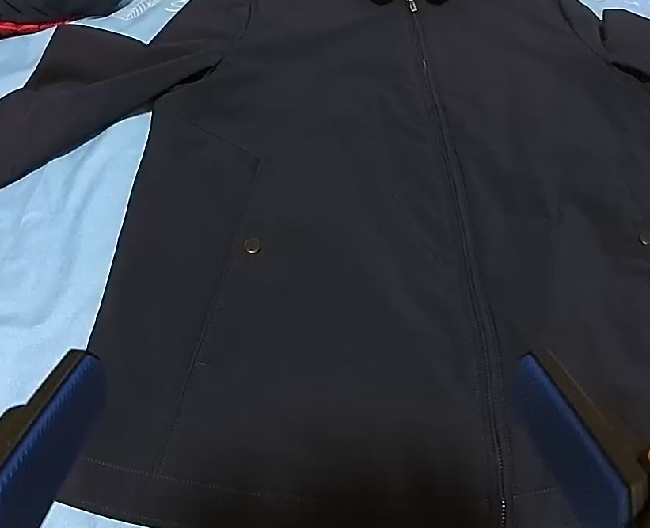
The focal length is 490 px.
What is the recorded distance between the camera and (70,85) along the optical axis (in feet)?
1.414

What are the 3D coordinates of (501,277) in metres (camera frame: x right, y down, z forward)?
(0.118, 0.010, 0.315)

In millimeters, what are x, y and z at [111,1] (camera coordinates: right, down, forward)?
(-289, -347, 545)

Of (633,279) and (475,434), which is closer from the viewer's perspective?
(475,434)

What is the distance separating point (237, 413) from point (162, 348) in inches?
2.56

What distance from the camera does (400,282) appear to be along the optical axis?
0.317 metres

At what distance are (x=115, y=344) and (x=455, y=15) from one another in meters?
0.479

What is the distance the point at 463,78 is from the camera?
0.424 metres

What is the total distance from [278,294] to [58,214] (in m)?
0.211

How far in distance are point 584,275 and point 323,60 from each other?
309 millimetres

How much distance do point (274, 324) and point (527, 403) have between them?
0.214 m

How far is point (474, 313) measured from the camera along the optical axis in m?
0.302

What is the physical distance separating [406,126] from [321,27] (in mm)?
176

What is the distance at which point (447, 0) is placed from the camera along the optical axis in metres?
0.511

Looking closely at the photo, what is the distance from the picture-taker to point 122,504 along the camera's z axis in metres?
0.243

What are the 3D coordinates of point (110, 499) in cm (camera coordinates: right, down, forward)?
(-12.3, 14.0, 24.4)

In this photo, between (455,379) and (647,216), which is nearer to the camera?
(455,379)

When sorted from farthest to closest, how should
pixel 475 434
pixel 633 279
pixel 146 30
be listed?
1. pixel 146 30
2. pixel 633 279
3. pixel 475 434

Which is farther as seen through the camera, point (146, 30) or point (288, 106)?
point (146, 30)

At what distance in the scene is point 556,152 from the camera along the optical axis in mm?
371

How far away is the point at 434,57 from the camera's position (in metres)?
0.445

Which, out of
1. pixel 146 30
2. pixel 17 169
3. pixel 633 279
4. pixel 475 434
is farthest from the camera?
pixel 146 30

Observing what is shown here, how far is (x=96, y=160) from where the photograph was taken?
402 millimetres
